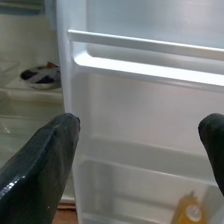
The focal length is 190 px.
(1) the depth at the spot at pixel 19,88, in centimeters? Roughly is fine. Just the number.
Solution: 59
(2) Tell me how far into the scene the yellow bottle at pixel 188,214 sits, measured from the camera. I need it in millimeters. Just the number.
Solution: 480
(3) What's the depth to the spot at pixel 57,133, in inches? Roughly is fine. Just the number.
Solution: 3
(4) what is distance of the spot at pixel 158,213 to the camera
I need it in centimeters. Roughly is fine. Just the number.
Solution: 58
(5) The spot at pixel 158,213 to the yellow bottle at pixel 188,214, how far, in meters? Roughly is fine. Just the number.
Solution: 0.13
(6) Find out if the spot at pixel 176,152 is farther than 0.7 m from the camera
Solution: no
